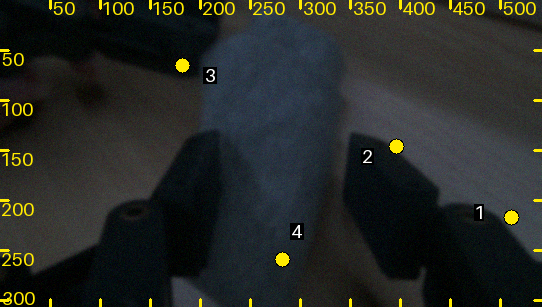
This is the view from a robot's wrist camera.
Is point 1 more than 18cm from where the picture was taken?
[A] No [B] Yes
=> A
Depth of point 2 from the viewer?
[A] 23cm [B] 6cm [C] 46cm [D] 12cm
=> D
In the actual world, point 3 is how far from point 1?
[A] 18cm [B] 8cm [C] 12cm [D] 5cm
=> C
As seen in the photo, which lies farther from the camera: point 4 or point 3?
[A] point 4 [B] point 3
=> B
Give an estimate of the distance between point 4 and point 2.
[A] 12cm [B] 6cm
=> B
